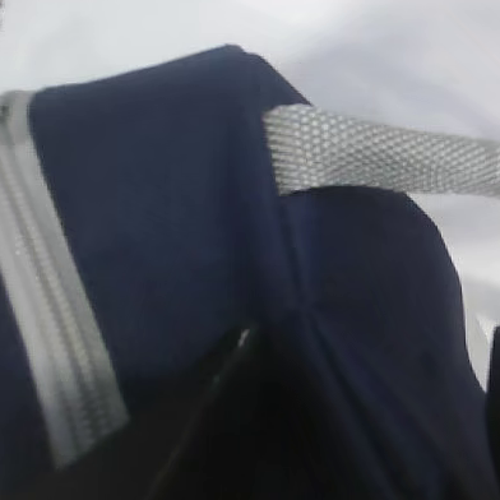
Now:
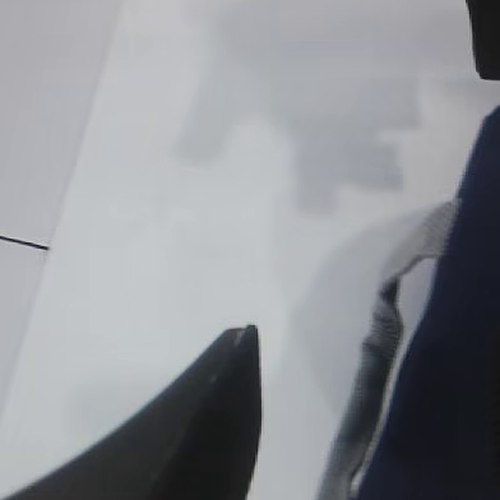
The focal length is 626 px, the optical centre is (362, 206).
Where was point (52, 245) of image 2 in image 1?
out of view
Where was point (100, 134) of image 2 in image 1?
out of view
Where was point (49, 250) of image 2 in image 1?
out of view
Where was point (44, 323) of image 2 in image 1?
out of view
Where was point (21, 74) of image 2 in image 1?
out of view
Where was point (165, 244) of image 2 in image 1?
out of view
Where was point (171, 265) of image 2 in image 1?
out of view
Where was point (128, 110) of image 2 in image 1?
out of view
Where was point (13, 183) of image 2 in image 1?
out of view
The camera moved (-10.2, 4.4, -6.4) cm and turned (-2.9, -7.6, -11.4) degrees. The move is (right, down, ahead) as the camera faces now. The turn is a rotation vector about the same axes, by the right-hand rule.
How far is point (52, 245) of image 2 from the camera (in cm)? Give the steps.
Match in image 1: out of view, so can't triangulate
Depth ≈ 55.9 cm
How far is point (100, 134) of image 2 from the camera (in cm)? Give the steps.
Match in image 1: out of view, so can't triangulate
Depth ≈ 57.1 cm
